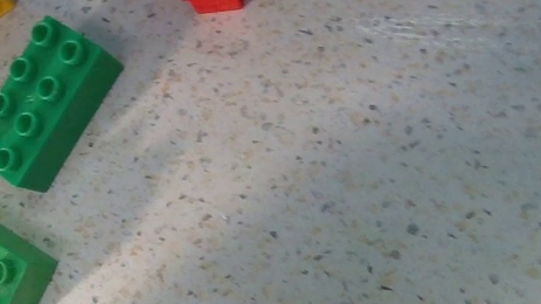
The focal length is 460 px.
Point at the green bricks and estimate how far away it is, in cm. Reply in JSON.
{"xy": [40, 103], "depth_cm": 17.7}
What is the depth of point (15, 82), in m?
0.181
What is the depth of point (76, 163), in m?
0.191
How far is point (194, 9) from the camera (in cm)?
18.4
